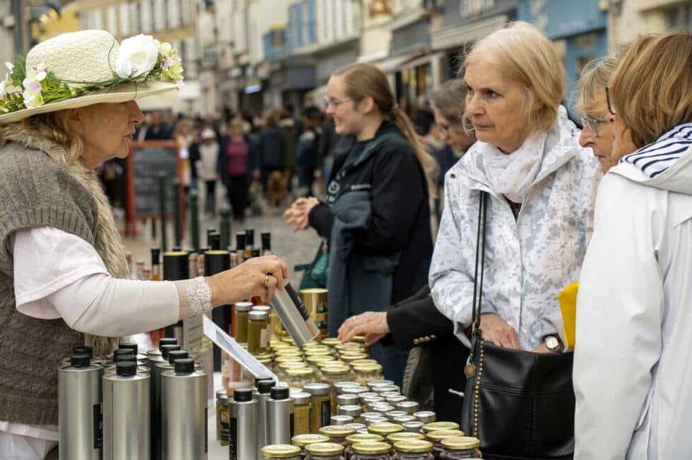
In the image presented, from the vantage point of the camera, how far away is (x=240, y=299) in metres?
2.92

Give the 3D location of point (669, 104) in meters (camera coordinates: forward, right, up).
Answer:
(2.52, 0.78, 0.30)

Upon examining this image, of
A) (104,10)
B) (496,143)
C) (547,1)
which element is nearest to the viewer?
(496,143)

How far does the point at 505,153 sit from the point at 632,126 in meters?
0.98

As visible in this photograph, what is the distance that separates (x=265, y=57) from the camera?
170 ft

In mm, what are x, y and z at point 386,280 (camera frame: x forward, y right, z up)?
(5007, 194, -243)

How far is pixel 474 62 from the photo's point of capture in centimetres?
351

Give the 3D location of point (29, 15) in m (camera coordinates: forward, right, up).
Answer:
(10.29, -3.13, 2.12)

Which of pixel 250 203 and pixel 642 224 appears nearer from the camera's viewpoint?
pixel 642 224

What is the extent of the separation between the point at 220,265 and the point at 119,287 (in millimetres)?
1442

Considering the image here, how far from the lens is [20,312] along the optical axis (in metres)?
2.74

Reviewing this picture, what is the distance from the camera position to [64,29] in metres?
25.2

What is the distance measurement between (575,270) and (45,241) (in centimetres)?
167

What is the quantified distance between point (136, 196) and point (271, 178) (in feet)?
17.4

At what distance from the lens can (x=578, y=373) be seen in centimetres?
250

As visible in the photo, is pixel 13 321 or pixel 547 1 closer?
pixel 13 321

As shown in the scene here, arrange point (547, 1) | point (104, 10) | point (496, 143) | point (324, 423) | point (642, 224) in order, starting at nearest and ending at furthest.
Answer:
point (642, 224)
point (324, 423)
point (496, 143)
point (547, 1)
point (104, 10)

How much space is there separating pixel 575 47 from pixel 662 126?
649 inches

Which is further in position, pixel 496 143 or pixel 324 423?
pixel 496 143

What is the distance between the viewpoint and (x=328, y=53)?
41.0m

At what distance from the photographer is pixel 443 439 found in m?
2.53

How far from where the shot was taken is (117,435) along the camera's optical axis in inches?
103

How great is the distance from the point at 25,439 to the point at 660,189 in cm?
178
